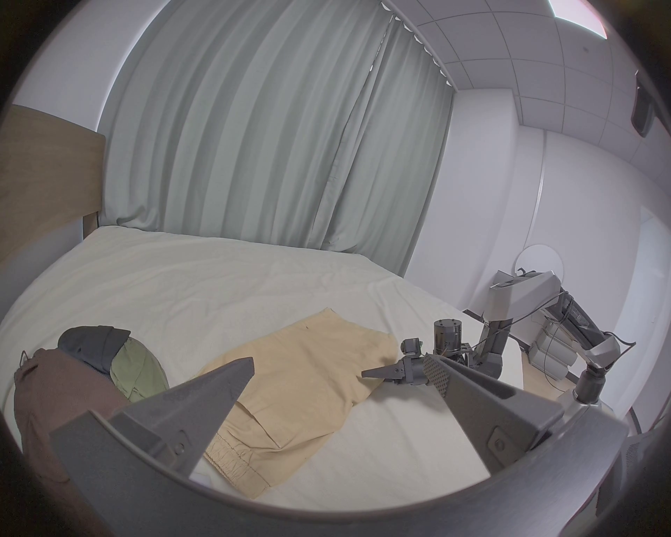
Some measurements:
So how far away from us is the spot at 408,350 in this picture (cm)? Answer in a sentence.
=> The camera is 34.6 cm from the spot at 408,350.
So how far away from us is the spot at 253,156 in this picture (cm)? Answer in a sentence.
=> The camera is 90.1 cm from the spot at 253,156.
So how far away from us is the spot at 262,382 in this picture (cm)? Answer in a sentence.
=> The camera is 24.0 cm from the spot at 262,382.
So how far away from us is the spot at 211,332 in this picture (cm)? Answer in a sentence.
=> The camera is 33.1 cm from the spot at 211,332.
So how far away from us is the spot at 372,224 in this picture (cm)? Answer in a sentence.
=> The camera is 167.4 cm from the spot at 372,224.
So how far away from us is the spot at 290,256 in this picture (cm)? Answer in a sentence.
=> The camera is 104.5 cm from the spot at 290,256.
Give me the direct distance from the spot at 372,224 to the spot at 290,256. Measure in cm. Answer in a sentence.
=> The distance is about 94.6 cm.
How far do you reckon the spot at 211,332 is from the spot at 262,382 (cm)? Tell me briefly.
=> About 18.4 cm apart.
